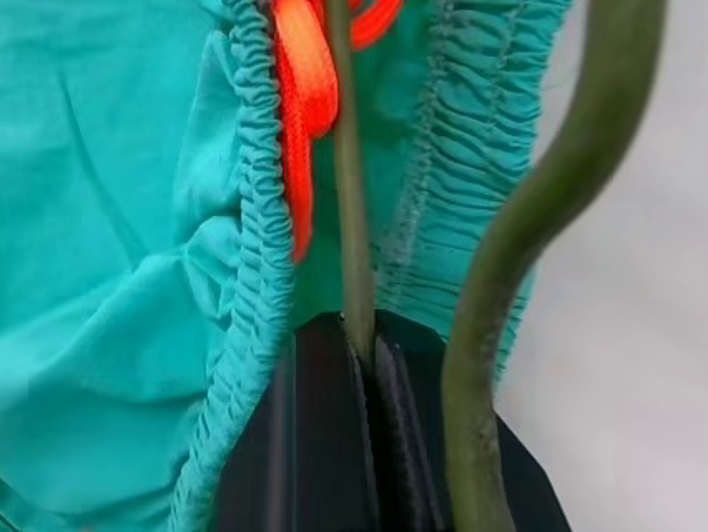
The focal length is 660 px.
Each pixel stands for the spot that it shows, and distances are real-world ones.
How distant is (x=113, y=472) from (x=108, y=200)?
54 millimetres

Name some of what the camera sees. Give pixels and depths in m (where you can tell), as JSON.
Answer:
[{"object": "orange drawstring", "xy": [301, 35], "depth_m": 0.083}, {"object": "wire", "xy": [343, 122]}]

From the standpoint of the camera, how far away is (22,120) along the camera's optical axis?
0.433ft

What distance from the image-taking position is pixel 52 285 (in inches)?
4.65

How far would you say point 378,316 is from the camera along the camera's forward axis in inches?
3.21

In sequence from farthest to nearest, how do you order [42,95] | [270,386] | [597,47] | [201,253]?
[42,95] > [201,253] > [270,386] > [597,47]

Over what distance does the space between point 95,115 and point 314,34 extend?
0.239 feet

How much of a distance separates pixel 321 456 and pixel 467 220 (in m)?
0.059

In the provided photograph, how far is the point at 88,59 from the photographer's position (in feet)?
0.459

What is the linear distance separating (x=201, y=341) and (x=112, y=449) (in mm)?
23

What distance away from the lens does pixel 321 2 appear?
8.9 cm

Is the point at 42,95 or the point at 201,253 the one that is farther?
the point at 42,95

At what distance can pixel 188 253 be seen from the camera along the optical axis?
107 mm

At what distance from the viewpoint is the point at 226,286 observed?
0.098 meters

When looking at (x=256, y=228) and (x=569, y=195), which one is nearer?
(x=569, y=195)

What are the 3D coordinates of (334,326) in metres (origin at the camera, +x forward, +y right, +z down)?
(0.080, -0.002, 0.007)

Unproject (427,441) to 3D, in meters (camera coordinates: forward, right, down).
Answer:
(0.065, 0.007, 0.017)

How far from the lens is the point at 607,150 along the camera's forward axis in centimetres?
5.3
